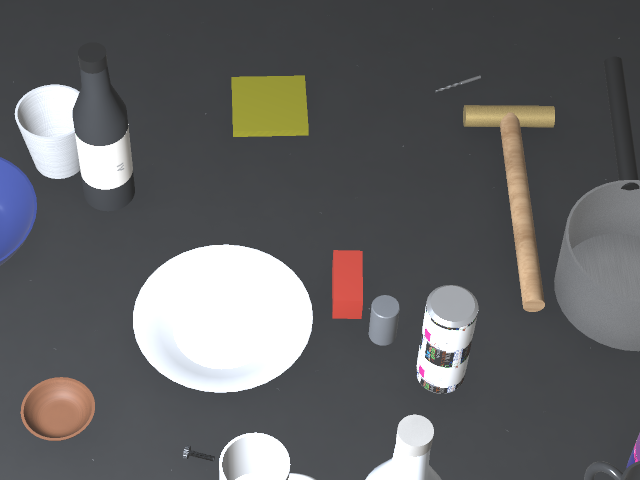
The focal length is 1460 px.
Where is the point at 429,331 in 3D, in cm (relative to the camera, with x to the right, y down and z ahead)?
(11.2, 9.4, 149.7)

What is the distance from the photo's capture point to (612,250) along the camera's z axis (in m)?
1.698

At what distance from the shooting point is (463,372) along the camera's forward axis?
5.111 ft

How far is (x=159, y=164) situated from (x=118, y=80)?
0.493 feet

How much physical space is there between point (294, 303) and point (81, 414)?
26.3 centimetres

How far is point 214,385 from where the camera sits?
1.550 m

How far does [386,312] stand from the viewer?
5.157ft

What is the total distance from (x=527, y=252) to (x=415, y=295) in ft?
0.450

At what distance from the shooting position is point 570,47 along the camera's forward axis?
1.906 meters

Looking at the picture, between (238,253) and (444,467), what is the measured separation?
0.341 metres

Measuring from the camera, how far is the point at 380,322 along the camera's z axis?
62.06 inches

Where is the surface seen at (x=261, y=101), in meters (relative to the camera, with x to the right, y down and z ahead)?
(-0.073, -0.172, 1.816)

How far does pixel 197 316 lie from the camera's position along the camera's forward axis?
5.321 ft

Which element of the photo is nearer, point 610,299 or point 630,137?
point 610,299

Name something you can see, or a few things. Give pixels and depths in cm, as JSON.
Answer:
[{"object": "bottle", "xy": [102, 134], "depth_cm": 160.8}, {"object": "block", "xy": [347, 284], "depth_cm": 161.8}]

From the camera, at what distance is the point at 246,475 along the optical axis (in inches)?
59.18

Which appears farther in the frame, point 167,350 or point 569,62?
point 569,62

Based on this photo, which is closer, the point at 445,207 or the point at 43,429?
the point at 43,429
